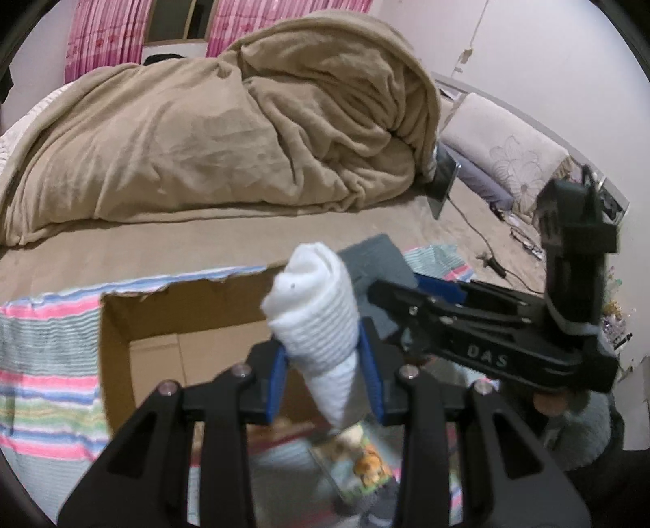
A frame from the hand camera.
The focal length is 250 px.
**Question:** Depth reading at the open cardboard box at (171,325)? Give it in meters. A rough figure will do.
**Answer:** 0.19 m

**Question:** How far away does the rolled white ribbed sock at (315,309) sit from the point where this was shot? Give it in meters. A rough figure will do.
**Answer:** 0.10 m

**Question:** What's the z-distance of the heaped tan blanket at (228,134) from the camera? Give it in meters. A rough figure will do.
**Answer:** 0.31 m

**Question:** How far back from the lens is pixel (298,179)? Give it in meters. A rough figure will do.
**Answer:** 0.39 m

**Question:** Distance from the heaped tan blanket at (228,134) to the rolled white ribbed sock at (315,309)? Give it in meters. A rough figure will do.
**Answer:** 0.33 m

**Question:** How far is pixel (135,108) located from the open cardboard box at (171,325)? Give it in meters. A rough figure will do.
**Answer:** 0.38 m

